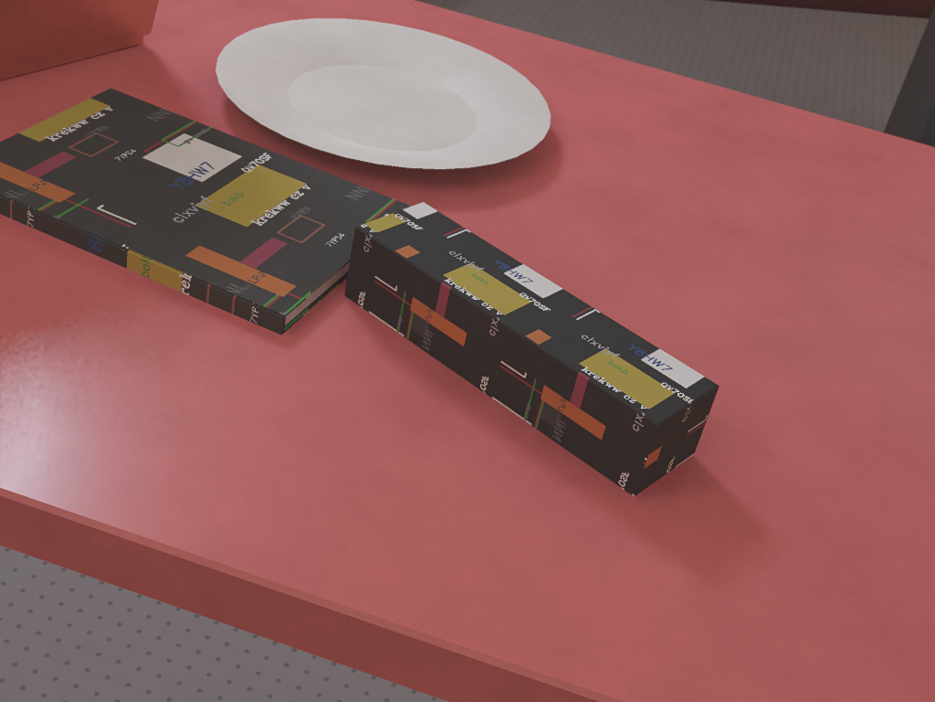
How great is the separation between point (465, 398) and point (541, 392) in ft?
0.128

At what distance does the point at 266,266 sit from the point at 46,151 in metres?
0.146

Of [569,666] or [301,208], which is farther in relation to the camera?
[301,208]

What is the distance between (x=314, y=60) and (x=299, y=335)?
29.8 centimetres

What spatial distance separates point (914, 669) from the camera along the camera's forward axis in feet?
1.640

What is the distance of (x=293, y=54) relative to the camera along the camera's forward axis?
83.5cm

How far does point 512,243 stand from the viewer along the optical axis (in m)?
0.709

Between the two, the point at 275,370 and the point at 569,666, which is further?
the point at 275,370

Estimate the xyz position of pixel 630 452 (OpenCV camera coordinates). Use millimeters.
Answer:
(68, 43, 545)

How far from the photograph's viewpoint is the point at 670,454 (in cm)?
55.9

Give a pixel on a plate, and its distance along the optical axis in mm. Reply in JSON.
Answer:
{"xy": [383, 93], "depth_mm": 825}

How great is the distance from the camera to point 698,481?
1.869 ft

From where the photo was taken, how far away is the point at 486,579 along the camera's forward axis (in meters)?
0.496

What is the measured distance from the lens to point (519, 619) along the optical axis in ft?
1.584

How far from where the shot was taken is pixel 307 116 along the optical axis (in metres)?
0.779

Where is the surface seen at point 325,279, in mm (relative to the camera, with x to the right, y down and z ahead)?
(-68, -34, 626)

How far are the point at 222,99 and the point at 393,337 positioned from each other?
0.823 ft
